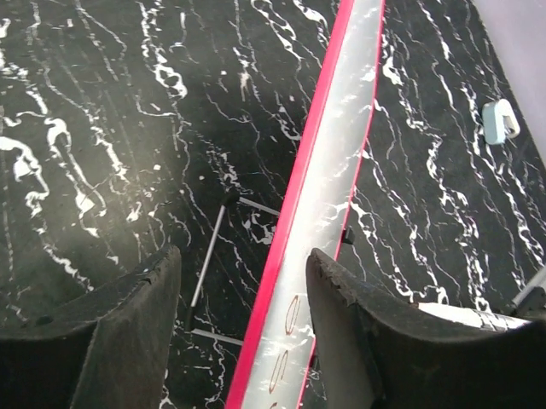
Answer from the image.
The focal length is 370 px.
- How far apart are the jaw tips and the marker at x=468, y=314? Answer in cm.
- 15.8 centimeters
